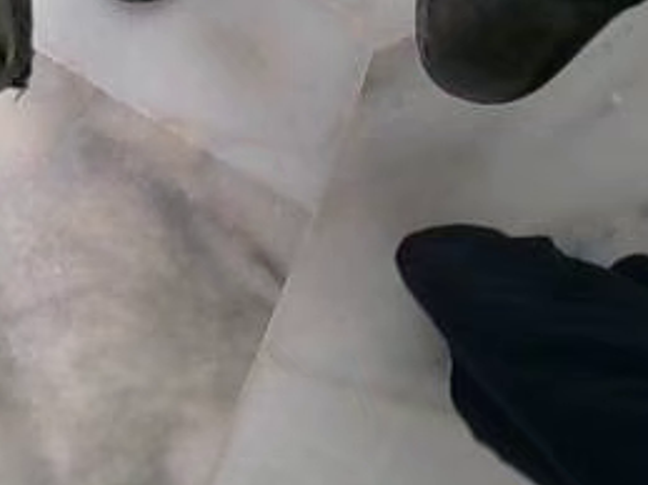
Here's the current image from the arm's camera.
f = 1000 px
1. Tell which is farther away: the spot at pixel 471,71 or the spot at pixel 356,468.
the spot at pixel 356,468
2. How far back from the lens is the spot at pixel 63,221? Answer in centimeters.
~60.1 centimeters
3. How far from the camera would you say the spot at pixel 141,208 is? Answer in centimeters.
~61.0 centimeters
